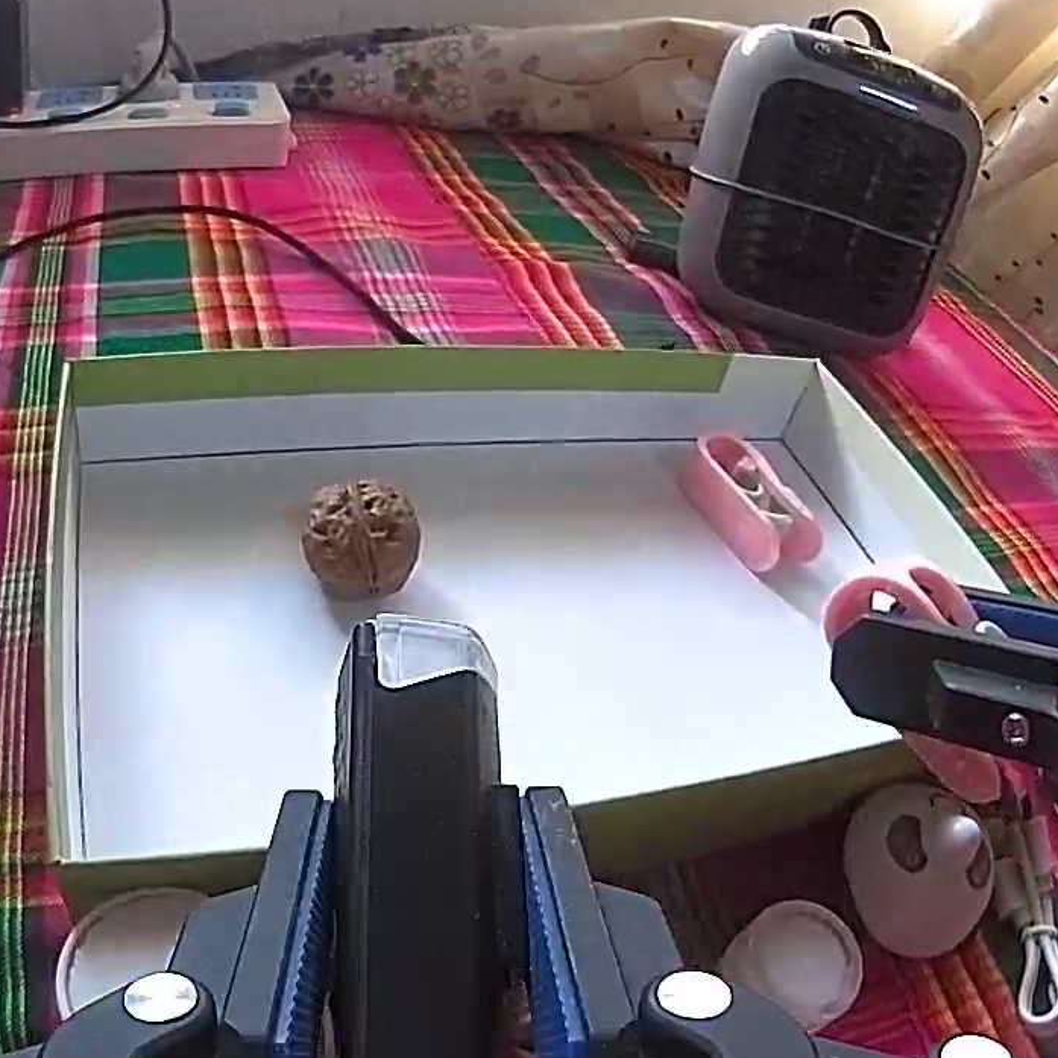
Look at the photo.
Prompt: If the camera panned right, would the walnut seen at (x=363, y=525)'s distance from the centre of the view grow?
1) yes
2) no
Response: 1

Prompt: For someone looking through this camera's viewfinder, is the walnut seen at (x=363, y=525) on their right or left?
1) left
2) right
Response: 1

